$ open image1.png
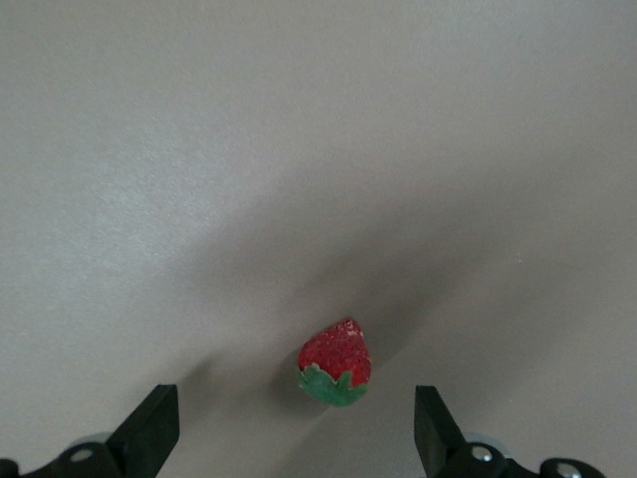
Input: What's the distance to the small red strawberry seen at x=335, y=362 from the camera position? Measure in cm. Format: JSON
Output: {"value_cm": 16.4}
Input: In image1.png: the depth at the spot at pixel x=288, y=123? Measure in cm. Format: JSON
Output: {"value_cm": 18.2}
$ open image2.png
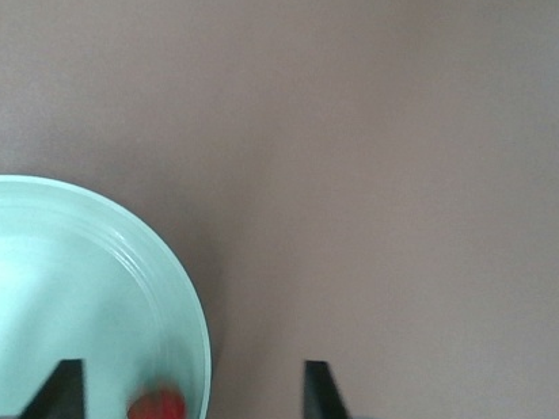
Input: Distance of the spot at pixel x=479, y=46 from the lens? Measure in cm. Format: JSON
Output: {"value_cm": 40.0}
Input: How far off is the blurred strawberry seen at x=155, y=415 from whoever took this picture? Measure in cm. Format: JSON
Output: {"value_cm": 27.0}
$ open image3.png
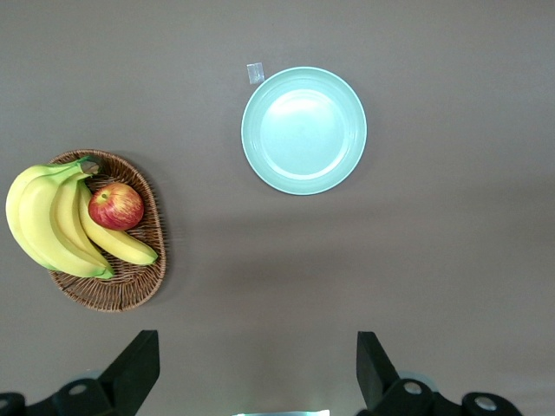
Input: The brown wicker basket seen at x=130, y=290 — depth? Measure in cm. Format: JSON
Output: {"value_cm": 59.1}
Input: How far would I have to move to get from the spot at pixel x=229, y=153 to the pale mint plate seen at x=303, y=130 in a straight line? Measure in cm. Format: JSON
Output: {"value_cm": 12.7}
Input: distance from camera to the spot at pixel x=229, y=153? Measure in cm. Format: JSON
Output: {"value_cm": 55.6}
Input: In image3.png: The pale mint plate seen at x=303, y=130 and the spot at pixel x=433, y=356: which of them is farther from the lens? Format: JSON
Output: {"value": "spot at pixel x=433, y=356"}
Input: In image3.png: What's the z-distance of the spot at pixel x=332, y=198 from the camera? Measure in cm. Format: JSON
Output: {"value_cm": 57.4}
